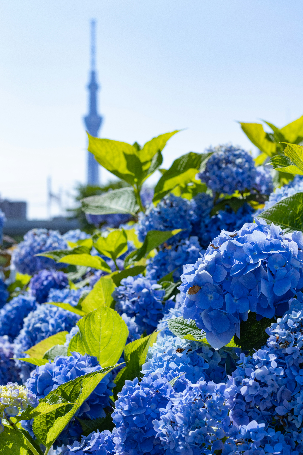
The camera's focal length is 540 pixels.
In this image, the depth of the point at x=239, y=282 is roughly 814 mm.
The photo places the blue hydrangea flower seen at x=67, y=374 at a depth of 944 mm.
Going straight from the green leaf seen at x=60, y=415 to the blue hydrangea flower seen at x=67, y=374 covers 80 mm.
